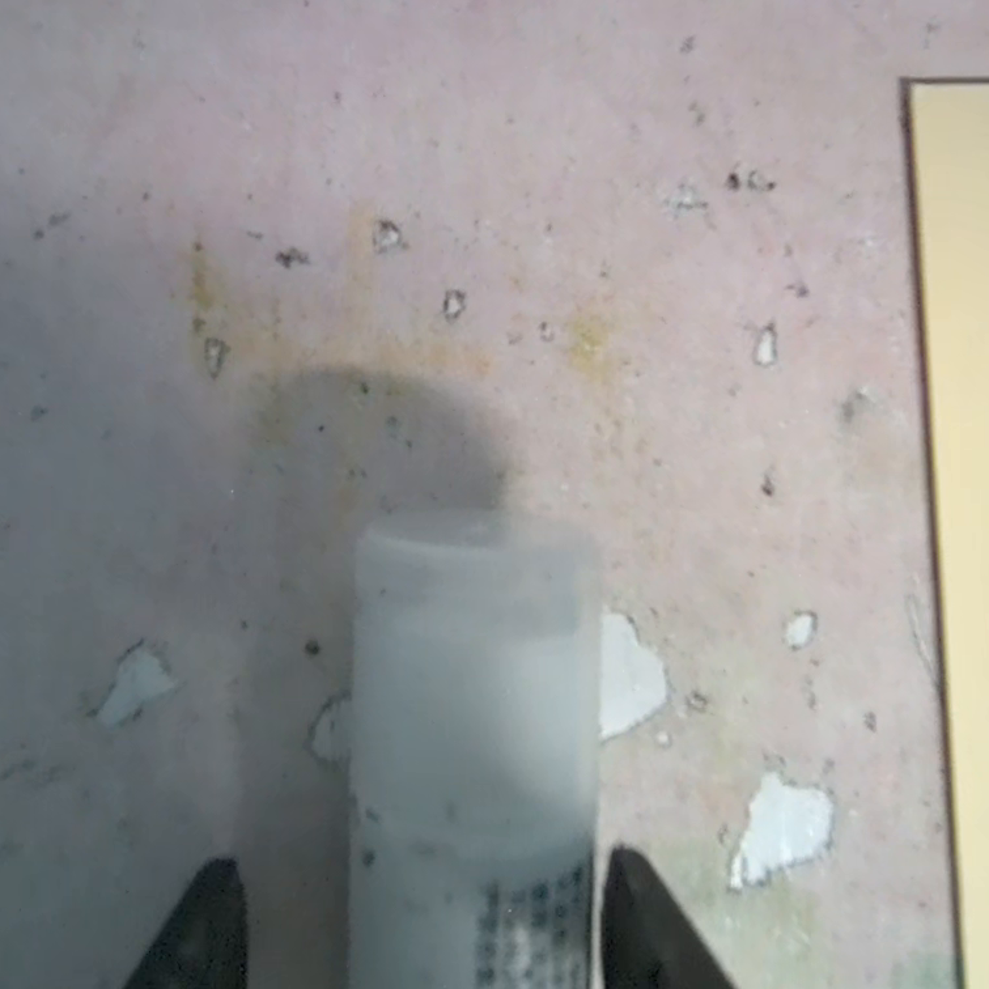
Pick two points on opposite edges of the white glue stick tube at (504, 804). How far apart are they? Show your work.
Physical span ≈ 2.4 cm
Edge pixels: (349, 804), (596, 805)
Apparent span = √((596 - 349)² + (805 - 804)²) = 247 px
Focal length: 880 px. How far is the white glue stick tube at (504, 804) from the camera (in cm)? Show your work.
Distance from the camera = focal length · physical span / apparent span = 880 · 2.4 / 247 = 8.6 cm
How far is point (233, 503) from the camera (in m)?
0.097
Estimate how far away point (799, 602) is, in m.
0.118
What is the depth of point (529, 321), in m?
0.106
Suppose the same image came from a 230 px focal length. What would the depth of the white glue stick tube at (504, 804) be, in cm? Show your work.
Distance from the camera = focal length · physical span / apparent span = 230 · 2.4 / 247 = 2.2 cm
